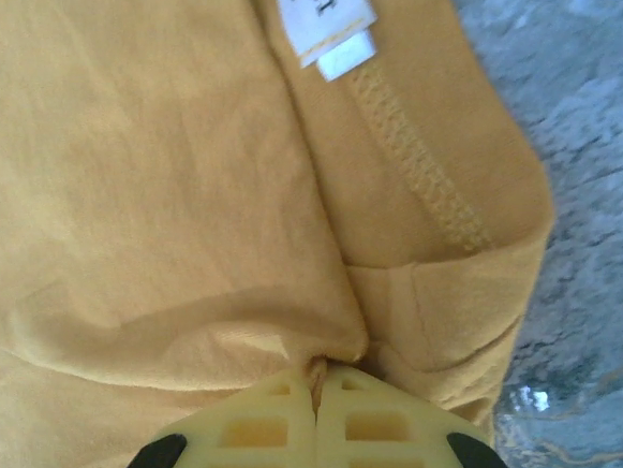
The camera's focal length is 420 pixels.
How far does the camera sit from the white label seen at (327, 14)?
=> 8.0 centimeters
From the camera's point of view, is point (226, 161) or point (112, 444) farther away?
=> Point (112, 444)
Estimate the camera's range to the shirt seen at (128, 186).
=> 11.0 centimeters
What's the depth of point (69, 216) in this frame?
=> 12.1 centimeters
